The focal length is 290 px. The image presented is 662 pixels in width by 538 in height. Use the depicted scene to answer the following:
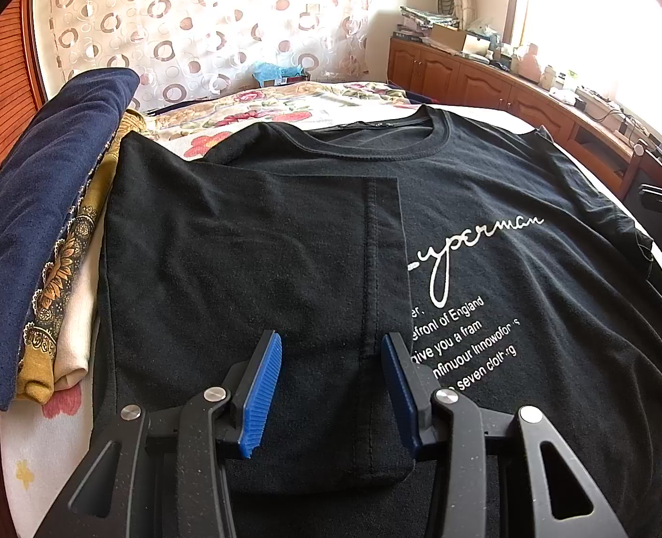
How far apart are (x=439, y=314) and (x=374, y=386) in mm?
54

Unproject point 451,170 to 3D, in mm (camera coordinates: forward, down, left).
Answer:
(214, -80, -98)

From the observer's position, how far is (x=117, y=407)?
94 millimetres

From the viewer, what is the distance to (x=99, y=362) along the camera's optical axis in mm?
107

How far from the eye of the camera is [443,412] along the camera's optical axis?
70mm

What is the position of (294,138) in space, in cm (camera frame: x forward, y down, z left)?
(22.8, -10.9, 3.0)

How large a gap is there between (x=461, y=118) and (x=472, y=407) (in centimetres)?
32.1

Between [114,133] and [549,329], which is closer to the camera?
[549,329]

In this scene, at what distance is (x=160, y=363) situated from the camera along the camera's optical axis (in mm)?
110

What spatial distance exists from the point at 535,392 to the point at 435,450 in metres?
0.09

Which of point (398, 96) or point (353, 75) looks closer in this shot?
point (398, 96)

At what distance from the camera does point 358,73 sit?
170.9 cm

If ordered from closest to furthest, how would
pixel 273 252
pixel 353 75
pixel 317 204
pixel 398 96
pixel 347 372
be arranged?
pixel 347 372, pixel 273 252, pixel 317 204, pixel 398 96, pixel 353 75

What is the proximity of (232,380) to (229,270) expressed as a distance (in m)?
0.07

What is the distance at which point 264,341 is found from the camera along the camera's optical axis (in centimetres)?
10.9

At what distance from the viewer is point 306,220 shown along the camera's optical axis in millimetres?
172

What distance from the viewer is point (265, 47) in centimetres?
139.7

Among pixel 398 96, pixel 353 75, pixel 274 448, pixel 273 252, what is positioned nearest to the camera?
pixel 274 448

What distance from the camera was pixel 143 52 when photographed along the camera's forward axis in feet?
3.52

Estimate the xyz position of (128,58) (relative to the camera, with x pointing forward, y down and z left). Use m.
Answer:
(1.053, -1.233, 1.185)

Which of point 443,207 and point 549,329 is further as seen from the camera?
point 443,207

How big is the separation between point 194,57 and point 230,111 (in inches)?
33.73
